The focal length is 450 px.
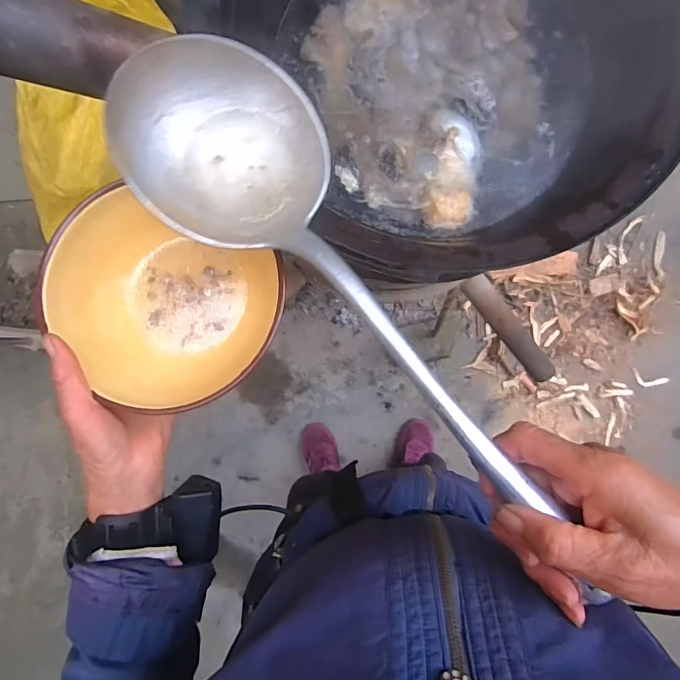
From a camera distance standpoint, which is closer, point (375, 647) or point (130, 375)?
point (375, 647)

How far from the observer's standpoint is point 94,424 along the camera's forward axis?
12.00 inches

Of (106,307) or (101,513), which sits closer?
(101,513)

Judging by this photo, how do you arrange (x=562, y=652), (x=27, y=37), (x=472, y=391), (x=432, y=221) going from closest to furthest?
(x=562, y=652), (x=27, y=37), (x=432, y=221), (x=472, y=391)

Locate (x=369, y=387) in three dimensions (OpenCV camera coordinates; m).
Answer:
(0.078, 0.132, 1.203)

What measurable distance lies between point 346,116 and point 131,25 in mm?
203

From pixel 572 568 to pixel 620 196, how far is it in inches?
11.91

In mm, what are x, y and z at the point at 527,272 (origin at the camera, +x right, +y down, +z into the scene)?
(514, -184, 1244)

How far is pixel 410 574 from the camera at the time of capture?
0.790 ft

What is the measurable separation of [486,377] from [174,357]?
1048 millimetres

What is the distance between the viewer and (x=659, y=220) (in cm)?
133.5

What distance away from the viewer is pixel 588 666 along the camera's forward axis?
0.19 metres

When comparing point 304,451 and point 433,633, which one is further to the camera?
point 304,451

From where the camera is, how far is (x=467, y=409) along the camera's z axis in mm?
1293

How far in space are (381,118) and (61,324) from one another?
350 millimetres

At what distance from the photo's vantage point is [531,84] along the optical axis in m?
0.47

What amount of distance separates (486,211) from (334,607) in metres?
0.38

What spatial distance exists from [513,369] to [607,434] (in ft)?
1.00

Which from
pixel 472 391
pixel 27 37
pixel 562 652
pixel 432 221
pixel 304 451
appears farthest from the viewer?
pixel 472 391

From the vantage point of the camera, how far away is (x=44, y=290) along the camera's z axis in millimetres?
326

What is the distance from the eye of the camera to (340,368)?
1.19m

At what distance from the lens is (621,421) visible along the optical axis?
121.1cm

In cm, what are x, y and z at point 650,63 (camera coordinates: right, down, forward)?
(26.5, -23.6, 39.6)
